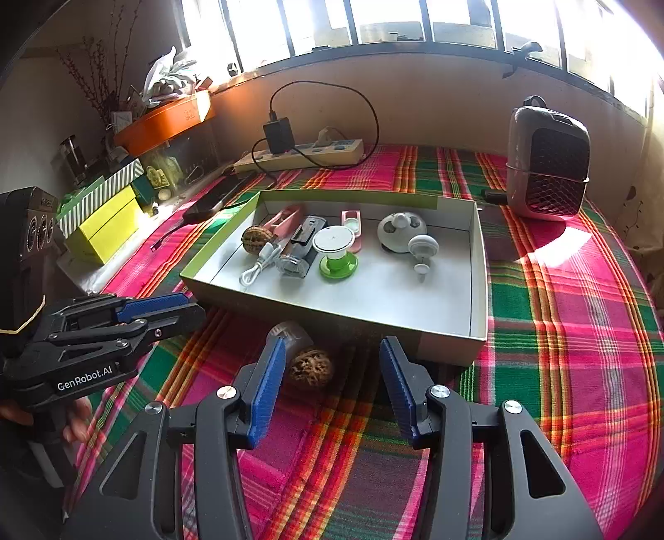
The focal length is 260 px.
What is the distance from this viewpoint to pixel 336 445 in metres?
0.123

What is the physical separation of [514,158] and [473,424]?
0.269m

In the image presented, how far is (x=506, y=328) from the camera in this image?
150mm

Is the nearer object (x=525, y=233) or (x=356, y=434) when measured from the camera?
(x=356, y=434)

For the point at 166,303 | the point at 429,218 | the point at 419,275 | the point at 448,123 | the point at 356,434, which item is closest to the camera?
the point at 356,434

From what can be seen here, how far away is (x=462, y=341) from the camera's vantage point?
0.123 meters

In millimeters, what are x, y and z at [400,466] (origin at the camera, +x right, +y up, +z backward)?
(38, -102, -108)

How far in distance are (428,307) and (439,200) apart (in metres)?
0.106

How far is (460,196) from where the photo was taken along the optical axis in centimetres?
28.1

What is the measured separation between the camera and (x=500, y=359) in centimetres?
13.6

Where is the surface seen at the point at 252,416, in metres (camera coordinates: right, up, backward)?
(-0.025, -0.044, -0.070)

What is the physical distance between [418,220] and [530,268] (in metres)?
0.118

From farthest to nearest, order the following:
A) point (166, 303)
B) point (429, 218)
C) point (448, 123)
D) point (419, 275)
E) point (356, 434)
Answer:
1. point (448, 123)
2. point (429, 218)
3. point (419, 275)
4. point (166, 303)
5. point (356, 434)

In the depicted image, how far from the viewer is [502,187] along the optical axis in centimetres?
28.8

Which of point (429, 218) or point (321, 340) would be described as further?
point (429, 218)

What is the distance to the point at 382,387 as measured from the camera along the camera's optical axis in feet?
0.473

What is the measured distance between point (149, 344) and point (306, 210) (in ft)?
0.710

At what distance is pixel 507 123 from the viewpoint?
1.067ft

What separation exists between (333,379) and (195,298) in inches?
6.09

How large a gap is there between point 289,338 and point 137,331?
0.302ft

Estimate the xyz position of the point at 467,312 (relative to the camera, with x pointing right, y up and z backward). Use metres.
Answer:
(0.100, -0.025, -0.166)

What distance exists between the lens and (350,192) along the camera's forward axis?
24.7 cm

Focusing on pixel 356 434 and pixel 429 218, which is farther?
pixel 429 218
